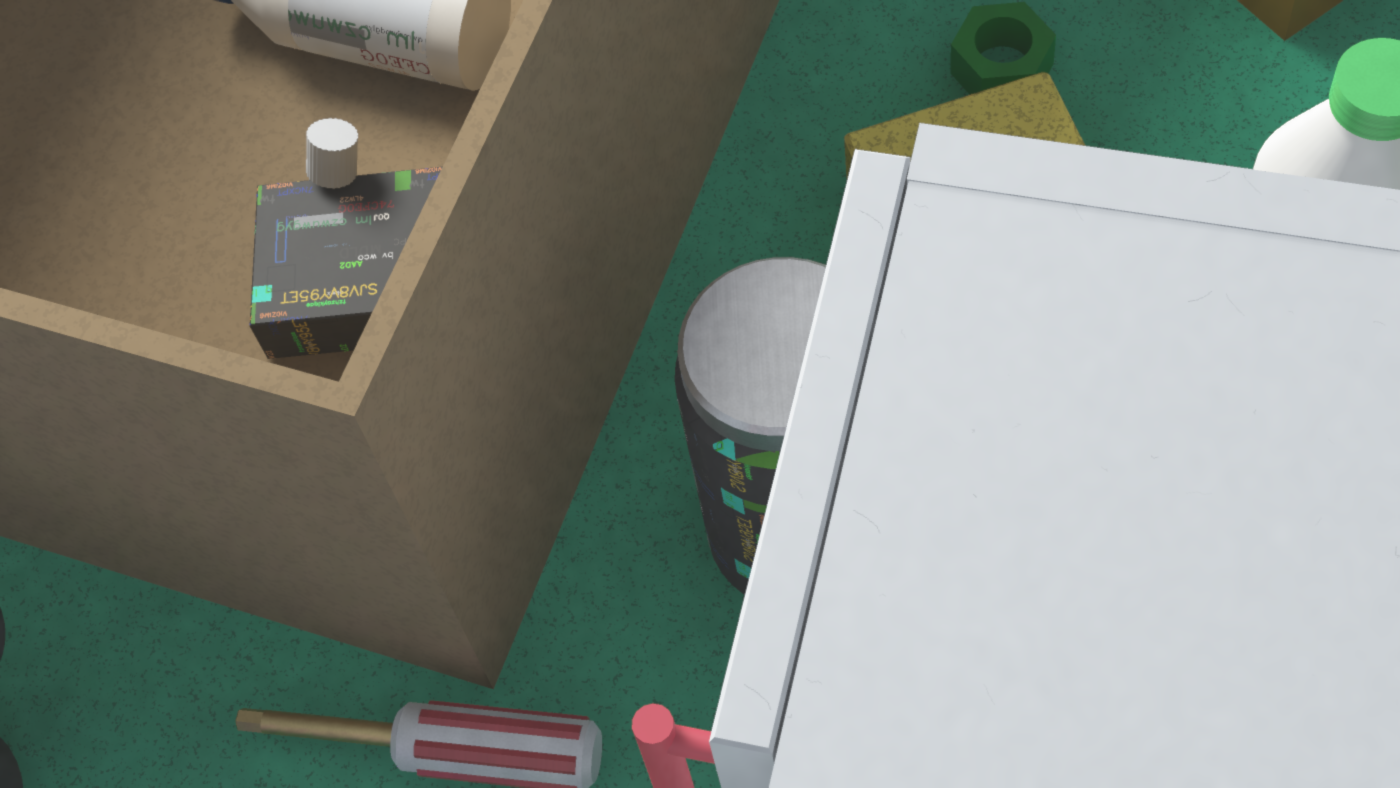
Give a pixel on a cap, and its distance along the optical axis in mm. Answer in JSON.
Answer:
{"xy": [331, 153], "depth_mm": 845}

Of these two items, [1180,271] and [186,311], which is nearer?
[1180,271]

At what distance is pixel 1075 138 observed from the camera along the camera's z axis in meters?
0.833

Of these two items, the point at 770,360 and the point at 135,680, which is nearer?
the point at 770,360

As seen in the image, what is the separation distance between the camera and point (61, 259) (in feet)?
2.931

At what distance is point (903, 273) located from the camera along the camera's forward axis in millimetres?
500

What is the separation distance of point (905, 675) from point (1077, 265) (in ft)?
0.367

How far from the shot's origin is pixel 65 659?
31.74 inches

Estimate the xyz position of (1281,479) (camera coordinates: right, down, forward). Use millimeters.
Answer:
(130, 19, 465)

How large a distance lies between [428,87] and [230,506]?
0.923 ft

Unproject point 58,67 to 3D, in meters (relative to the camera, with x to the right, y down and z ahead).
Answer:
(-0.291, -0.148, 0.945)

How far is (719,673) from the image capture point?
778 mm

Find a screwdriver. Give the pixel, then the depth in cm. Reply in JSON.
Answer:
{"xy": [461, 741], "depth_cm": 74.8}

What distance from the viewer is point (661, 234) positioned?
0.844 m

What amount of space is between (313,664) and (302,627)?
15 mm

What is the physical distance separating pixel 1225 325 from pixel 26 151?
0.615 m

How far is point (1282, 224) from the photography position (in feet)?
1.628

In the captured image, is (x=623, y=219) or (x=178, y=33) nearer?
(x=623, y=219)

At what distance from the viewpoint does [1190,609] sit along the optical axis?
45.3 cm
